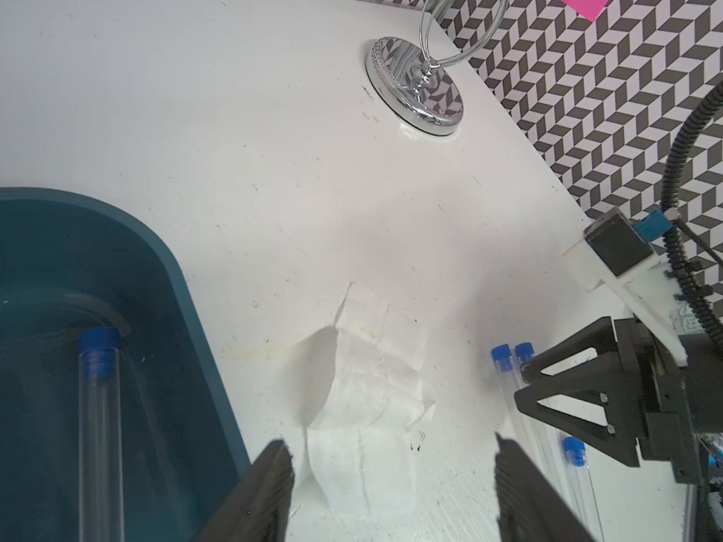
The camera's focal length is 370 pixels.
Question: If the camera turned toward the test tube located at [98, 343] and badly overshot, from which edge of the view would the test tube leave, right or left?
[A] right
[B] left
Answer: A

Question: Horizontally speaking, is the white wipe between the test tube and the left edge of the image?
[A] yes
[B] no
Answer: B

